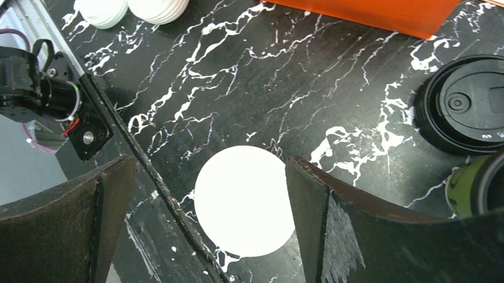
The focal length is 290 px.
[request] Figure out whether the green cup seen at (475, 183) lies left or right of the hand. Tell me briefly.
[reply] Right, judging by the image.
